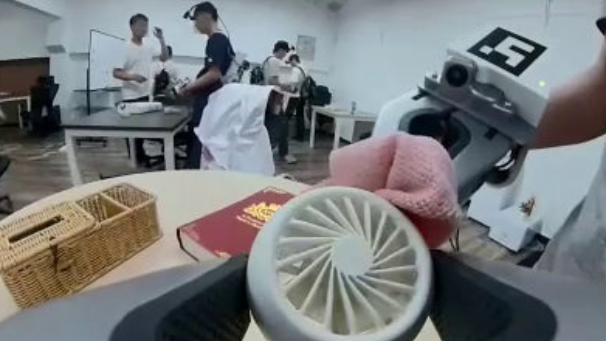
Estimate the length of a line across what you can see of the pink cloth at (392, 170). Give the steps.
Real size ≈ 5.7 cm
Opposite edges: (348, 146), (456, 206)
Size in pixels = √((456 - 348)² + (206 - 146)²) = 124 px
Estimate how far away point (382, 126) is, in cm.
16.6
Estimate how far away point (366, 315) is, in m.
0.06
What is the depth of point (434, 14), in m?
2.94
